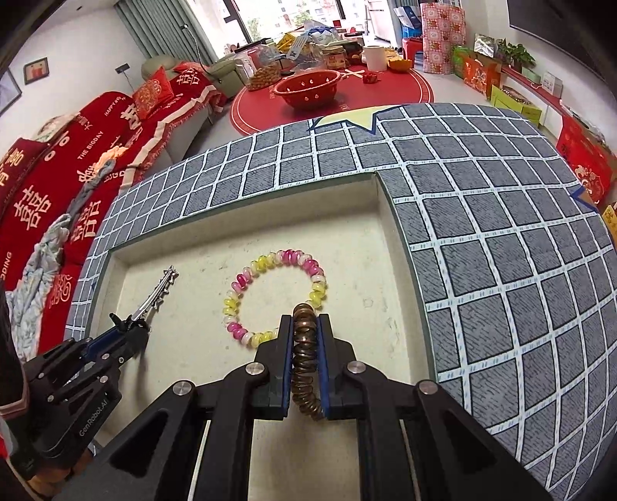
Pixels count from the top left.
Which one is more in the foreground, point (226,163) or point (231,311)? Point (231,311).
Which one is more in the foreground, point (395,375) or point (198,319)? Point (395,375).
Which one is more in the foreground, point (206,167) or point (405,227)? Point (405,227).
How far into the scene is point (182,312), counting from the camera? 17.2 cm.
